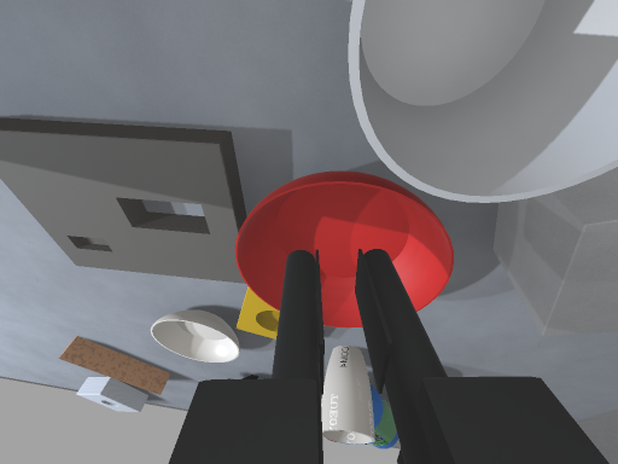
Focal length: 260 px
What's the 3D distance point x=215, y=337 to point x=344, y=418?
156 mm
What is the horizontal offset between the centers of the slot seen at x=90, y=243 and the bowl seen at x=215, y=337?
135 mm
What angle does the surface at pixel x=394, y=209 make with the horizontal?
1°
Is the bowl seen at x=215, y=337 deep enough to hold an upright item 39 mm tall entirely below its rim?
no
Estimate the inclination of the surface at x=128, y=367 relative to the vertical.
0°
